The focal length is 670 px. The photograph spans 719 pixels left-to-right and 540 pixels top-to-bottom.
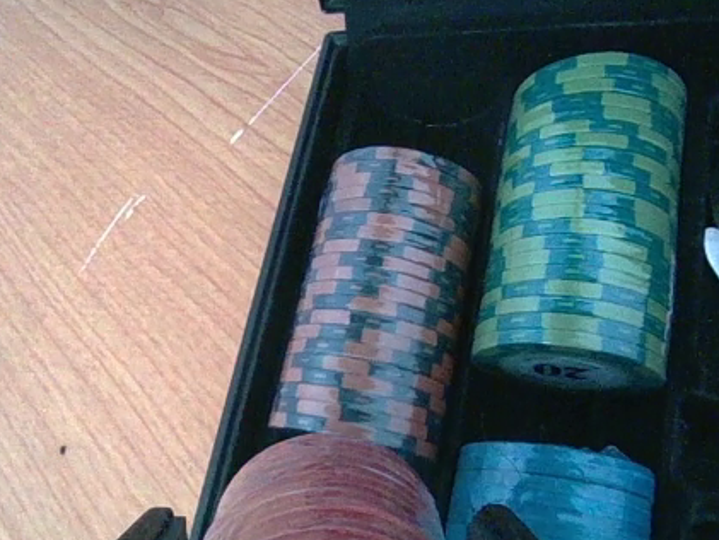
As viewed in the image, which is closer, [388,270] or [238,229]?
[388,270]

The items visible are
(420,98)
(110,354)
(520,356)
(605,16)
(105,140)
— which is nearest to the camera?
(520,356)

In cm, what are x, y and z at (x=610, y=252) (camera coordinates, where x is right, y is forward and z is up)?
(5.0, 13.7, 0.3)

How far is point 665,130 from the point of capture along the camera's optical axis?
5.92 inches

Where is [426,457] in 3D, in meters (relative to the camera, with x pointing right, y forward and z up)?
(0.014, 0.143, -0.040)

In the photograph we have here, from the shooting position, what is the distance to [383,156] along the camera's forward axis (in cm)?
16.0

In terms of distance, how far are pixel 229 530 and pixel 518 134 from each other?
0.11 meters

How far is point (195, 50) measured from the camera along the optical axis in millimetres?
259

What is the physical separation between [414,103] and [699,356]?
0.331 ft

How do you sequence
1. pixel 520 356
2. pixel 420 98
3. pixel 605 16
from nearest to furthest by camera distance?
pixel 520 356, pixel 605 16, pixel 420 98

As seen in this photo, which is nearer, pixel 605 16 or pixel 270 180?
pixel 605 16

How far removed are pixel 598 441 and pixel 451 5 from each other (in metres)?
0.11

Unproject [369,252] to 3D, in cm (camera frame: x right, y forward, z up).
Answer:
(0.2, 15.2, 0.4)

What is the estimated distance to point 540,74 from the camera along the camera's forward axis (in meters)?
0.16

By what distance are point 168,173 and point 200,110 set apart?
2.7 centimetres

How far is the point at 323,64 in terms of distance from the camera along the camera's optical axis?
193 mm

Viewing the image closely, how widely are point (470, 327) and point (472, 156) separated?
0.175 feet

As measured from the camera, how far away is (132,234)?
0.23 meters

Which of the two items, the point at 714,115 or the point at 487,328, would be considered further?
the point at 714,115

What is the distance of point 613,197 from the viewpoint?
0.14 m

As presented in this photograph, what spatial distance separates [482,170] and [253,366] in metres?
0.08

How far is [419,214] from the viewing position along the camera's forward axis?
0.15 metres

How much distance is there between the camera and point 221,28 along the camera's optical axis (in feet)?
0.85
